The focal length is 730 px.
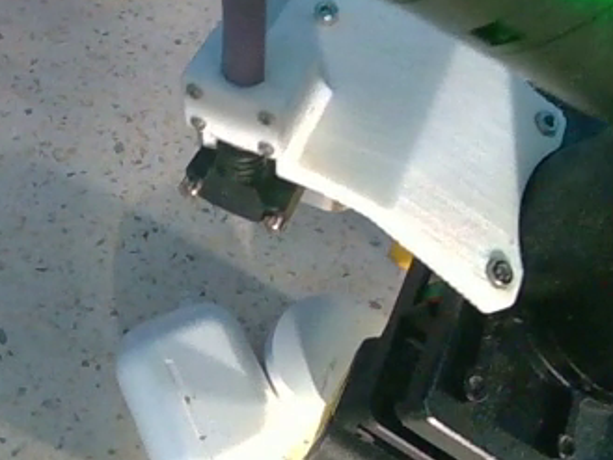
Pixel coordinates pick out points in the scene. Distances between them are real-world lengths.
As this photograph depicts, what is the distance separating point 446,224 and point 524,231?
0.060ft

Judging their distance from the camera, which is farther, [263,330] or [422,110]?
[263,330]

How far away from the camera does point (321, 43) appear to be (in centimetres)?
14.9

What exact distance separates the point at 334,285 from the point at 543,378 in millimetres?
139

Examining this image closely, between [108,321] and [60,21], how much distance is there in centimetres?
13.8

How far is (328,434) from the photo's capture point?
6.50 inches

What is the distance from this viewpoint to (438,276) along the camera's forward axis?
14.5 centimetres

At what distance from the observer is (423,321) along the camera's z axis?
0.510 ft

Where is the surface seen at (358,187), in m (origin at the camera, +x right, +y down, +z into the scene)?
(0.010, -0.008, 0.139)

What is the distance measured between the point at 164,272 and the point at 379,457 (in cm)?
12.8

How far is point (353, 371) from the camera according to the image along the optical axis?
0.166m

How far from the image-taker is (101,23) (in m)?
0.311

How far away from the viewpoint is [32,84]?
0.944 ft

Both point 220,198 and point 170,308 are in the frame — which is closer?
point 220,198

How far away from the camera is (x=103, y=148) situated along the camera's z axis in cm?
28.5

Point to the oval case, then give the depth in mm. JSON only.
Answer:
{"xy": [321, 349], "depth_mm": 244}

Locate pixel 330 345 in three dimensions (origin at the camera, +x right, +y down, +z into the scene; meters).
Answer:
(0.008, 0.037, 0.246)

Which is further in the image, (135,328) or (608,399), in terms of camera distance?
(135,328)
